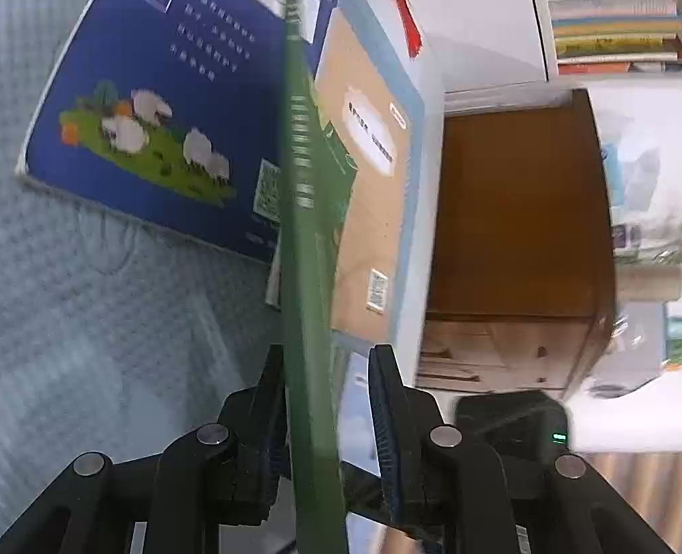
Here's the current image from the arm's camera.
Say which is more distant from the camera: the tan book at column 369, row 178 or the blue book at column 148, row 71. Answer in JSON.
Answer: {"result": "tan book"}
Please compute the straight-line distance between the tan book at column 369, row 178 and the blue book at column 148, row 71. Give it in m. Roughly is fine. Answer in JSON.
Answer: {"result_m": 0.20}
How far away from the viewer does the spot at column 148, row 347 sit? Give it in m. Roughly is fine. Answer in JSON.
Answer: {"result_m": 0.16}
Along the viewing direction, how far away is the spot at column 649, row 219? Give it in m. Roughly is fine. Answer in JSON.
Answer: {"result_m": 0.81}
I'd like the distance from the camera to the spot at column 91, row 5. Give it in m. Roughly is fine. Answer in JSON.
Answer: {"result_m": 0.11}
What's the camera's distance to the spot at column 272, row 124? Give it in m. Roughly is fine. Answer in JSON.
Answer: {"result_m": 0.21}
Based on this photo, what's the distance between the spot at column 148, row 347 and the spot at column 91, row 5? Give it in m. Roughly is fine. Answer in JSON.
Answer: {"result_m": 0.14}
depth from camera for the spot at column 79, row 390
Give it in m. Roughly is fine. Answer in JSON.
Answer: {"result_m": 0.13}
